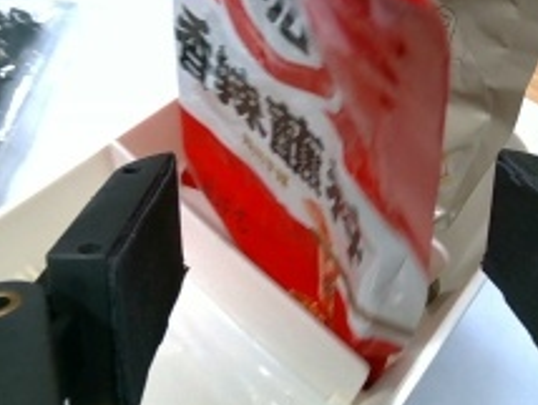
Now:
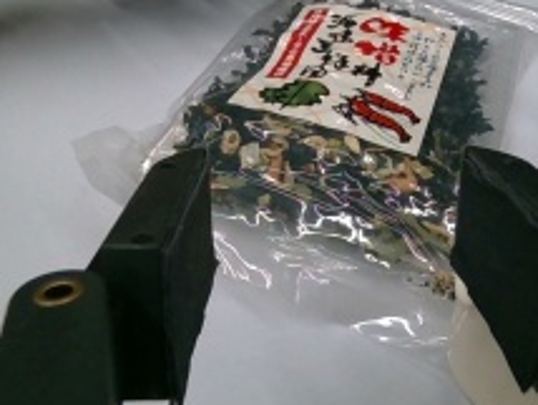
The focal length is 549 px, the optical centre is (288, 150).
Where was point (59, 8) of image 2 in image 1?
out of view
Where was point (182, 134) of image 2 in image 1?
out of view
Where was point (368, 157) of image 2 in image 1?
out of view
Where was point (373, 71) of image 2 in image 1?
out of view
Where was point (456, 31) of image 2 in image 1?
out of view
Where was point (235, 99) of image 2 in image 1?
out of view
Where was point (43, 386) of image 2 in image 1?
on the gripper
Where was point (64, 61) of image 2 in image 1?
out of view
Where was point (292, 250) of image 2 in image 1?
out of view
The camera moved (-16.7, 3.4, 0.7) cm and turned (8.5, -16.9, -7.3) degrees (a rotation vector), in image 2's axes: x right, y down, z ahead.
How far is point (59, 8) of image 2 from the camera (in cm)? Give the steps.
Match in image 1: out of view, so can't triangulate
Depth by eye ~ 40.8 cm
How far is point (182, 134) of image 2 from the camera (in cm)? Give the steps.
Match in image 1: out of view, so can't triangulate
Depth by eye ~ 28.4 cm
